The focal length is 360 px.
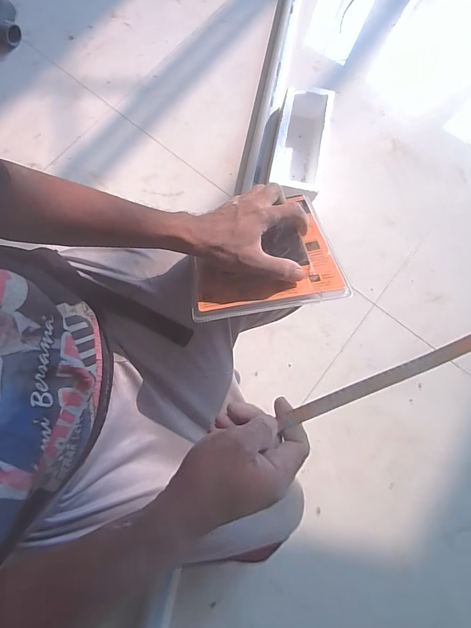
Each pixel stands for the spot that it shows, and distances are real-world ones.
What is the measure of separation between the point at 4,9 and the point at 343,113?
974 mm

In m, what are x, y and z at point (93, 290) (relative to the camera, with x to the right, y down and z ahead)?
(-0.190, -0.032, 0.462)

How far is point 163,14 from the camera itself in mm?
900

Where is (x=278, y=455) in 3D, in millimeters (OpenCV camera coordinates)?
(31, 112, 341)

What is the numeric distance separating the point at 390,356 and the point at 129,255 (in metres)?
0.597

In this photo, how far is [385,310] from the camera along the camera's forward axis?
84.8 centimetres

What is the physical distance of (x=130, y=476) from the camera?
0.481 metres

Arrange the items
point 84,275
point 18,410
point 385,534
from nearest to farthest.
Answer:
point 18,410 < point 84,275 < point 385,534

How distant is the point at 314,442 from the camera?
82.3 centimetres

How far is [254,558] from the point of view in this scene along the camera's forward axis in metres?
0.638

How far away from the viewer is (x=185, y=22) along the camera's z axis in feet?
2.958

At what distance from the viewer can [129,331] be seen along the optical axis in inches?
18.99

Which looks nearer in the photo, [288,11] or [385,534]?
[385,534]

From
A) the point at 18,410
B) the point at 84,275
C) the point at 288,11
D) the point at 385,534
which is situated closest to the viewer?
the point at 18,410

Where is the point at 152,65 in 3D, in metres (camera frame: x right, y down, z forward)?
(-0.228, -0.693, 0.879)

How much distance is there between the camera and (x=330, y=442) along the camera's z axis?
82.4 centimetres

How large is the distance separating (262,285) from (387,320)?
511 mm

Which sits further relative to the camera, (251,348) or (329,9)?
(329,9)

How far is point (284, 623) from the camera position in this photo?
2.557 feet

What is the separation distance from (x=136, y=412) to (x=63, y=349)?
0.193 meters

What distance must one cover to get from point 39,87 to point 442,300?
113.9 cm

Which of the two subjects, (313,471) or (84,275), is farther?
(313,471)

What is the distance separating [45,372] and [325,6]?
3.954ft
